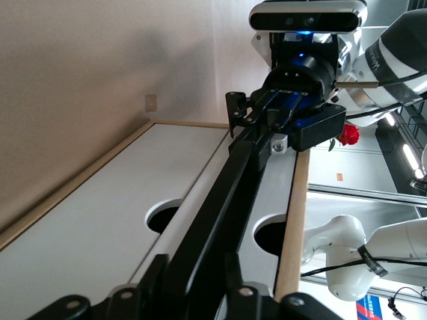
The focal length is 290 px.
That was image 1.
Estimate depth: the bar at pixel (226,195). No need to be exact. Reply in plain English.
0.18 m from the camera.

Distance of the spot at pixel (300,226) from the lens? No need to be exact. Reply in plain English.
Depth: 0.19 m.

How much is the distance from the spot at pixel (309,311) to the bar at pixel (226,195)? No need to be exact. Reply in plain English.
The distance is about 0.09 m.

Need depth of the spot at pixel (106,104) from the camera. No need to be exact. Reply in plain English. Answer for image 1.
Maybe 0.31 m.

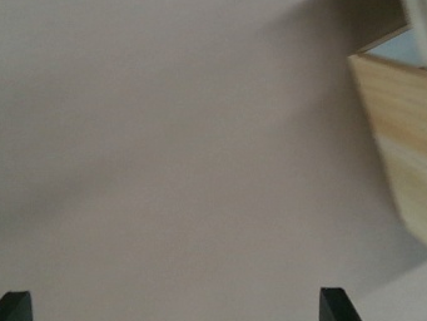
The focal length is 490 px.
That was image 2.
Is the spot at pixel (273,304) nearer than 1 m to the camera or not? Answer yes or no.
Yes.

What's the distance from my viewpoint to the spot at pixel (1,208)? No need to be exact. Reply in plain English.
The spot at pixel (1,208) sits about 0.51 m away.

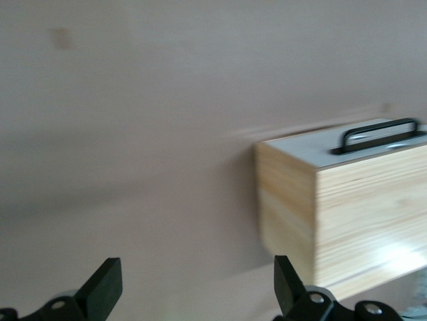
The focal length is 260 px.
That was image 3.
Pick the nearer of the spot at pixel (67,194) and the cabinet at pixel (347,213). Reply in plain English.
I'd say the cabinet at pixel (347,213).

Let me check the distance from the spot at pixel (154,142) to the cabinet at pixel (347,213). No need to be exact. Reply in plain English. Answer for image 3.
Straight line: 0.35 m.

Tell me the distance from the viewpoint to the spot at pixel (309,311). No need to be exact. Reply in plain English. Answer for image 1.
Depth: 0.10 m.

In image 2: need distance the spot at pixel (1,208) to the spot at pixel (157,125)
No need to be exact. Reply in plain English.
approx 0.18 m

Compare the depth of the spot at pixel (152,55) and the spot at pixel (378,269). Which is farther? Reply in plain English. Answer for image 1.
I think the spot at pixel (378,269).

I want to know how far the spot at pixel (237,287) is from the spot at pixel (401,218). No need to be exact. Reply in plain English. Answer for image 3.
That's roughly 0.40 m.

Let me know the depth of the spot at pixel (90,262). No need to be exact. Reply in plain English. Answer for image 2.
0.56 m or so.

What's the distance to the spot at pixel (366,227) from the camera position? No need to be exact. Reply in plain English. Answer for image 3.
I'd estimate 0.42 m.

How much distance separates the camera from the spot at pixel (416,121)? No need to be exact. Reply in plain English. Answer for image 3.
Close to 0.45 m.

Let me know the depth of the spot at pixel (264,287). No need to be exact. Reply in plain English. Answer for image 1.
0.15 m from the camera.

